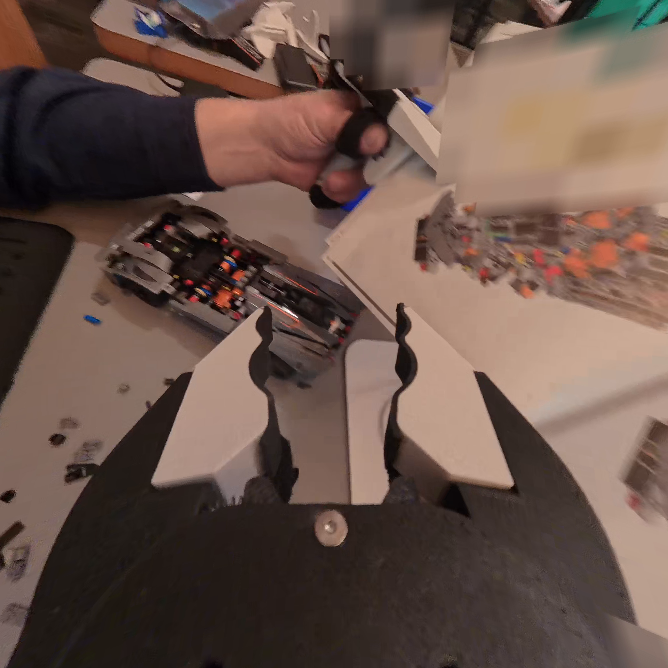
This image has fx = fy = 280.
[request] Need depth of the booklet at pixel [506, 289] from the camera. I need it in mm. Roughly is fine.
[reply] Around 171 millimetres
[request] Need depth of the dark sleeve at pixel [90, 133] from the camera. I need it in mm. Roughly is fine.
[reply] Around 261 millimetres
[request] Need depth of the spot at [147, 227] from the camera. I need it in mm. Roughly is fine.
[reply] Around 309 millimetres
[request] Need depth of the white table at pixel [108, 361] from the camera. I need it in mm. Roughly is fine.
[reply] Around 286 millimetres
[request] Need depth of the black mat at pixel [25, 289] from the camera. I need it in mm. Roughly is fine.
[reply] Around 276 millimetres
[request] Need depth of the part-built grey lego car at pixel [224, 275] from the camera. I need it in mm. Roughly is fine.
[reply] Around 319 millimetres
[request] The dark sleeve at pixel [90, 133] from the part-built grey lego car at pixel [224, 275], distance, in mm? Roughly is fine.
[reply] Around 167 millimetres
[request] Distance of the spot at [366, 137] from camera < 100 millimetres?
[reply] No
